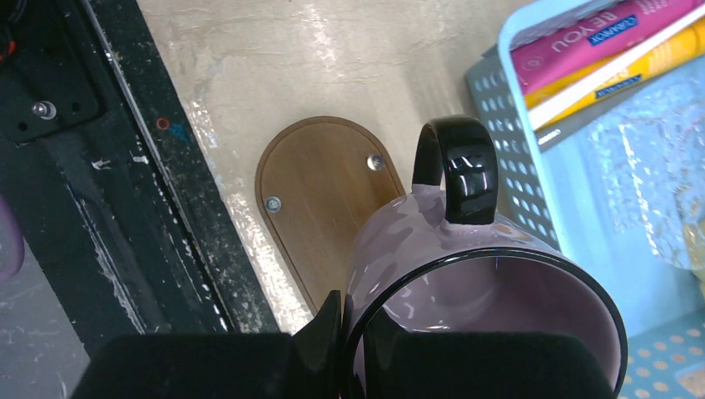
**Question:** What's the camera's distance to the point at (156, 208) in m? Answer in JSON.
**Answer:** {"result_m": 0.281}

**Question:** The point at (583, 158) to the point at (285, 223), how far in m? Answer in JSON.
**Answer:** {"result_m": 0.240}

**Question:** Where along the depth axis is the point at (310, 155), counting from the camera in m? Answer in JSON.
**Answer:** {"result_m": 0.254}

**Question:** What's the as-the-crow-flies distance from the point at (70, 203) to the point at (310, 155) in m? Answer in JSON.
**Answer:** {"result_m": 0.189}

**Question:** Camera-to-point at (285, 223) range in m? Answer in JSON.
**Answer:** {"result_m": 0.261}

**Question:** Between the point at (185, 251) and the point at (597, 85), how far is it in m? Answer in JSON.
**Answer:** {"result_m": 0.332}

**Question:** Tell me the distance between the camera and the point at (185, 251). Use m. Answer in JSON.
**Answer:** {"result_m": 0.288}

